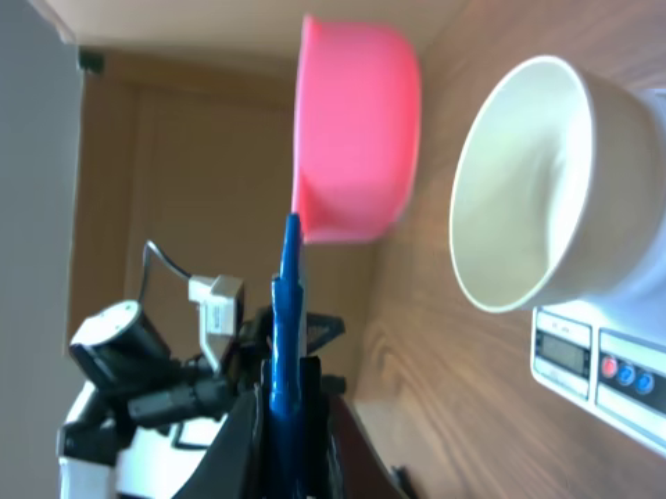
[request] distance from the point at 56,344 to the point at 74,422 in cm? Just the number.
[reply] 219.6
[request] How far is the point at 56,344 from where the picture was taken in cm? Just the number.
[reply] 220.4
[request] Of the two, the point at 339,167 and the point at 74,422, which is closest to the camera?
[reply] point at 339,167
